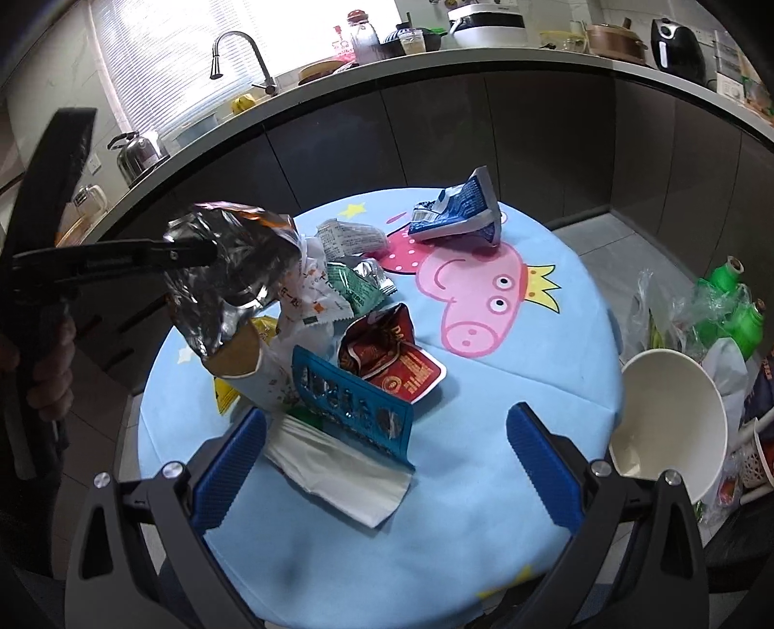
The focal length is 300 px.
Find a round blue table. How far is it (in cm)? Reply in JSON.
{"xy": [508, 494], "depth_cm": 14.9}
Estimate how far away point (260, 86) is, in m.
0.836
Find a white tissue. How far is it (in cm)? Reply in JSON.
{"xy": [339, 470], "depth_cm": 17.8}
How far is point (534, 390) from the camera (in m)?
0.189
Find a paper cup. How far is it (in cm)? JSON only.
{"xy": [242, 356], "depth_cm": 16.5}
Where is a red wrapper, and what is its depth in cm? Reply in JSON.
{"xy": [392, 363], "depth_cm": 22.7}
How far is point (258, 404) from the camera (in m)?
0.212
